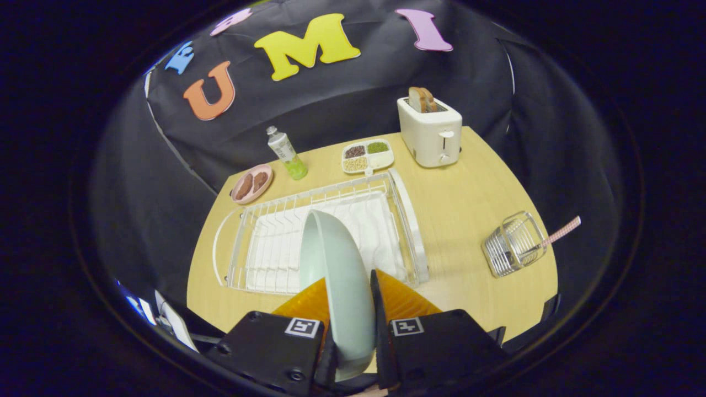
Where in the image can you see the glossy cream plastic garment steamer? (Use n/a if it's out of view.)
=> n/a
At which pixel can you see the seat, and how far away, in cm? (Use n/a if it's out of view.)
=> n/a
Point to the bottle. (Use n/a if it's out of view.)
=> column 287, row 153
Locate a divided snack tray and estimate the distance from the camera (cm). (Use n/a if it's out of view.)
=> column 368, row 155, 57.0 cm
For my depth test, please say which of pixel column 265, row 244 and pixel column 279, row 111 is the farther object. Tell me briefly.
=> Pixel column 279, row 111, by depth.
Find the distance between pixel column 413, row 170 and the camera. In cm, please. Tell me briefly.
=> Maybe 49.3 cm.
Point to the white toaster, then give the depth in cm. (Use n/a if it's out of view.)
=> column 430, row 132, 36.5 cm
